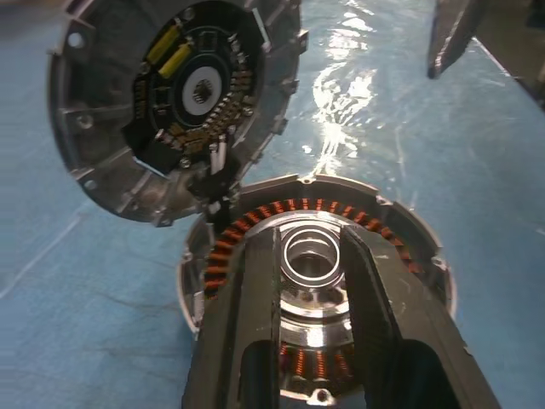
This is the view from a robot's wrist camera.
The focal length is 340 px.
Input: Estimate the camera's range to the surface at (x=460, y=107).
Output: about 27.4 centimetres
Input: Compute the depth of the surface at (x=199, y=142) in camera coordinates.
Output: about 11.7 centimetres
Input: Work out whether the surface at (x=431, y=212) or the surface at (x=90, y=187) is the more distant one.
Output: the surface at (x=431, y=212)
